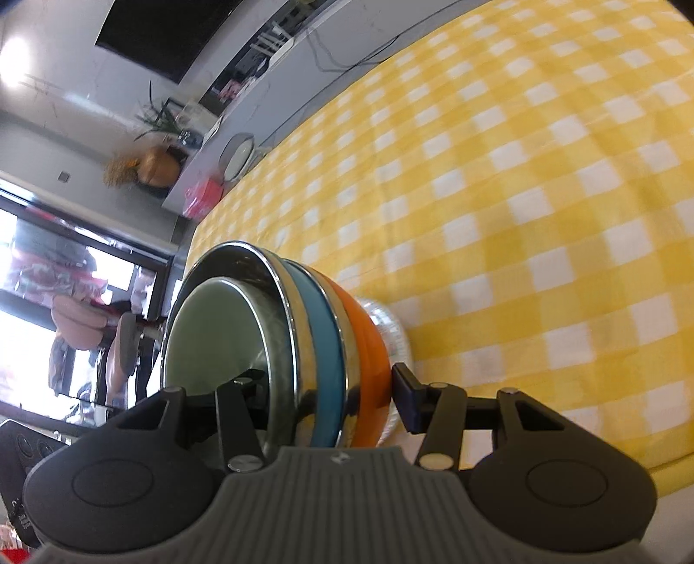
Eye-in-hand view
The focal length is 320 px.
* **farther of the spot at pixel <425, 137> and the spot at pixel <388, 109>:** The spot at pixel <388, 109>
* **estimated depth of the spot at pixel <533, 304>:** 194 millimetres
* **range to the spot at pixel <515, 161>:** 232 millimetres
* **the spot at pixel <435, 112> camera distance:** 316 millimetres
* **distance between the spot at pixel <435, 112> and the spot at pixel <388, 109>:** 84 millimetres
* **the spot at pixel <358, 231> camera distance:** 344 millimetres
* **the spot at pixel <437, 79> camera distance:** 328 millimetres
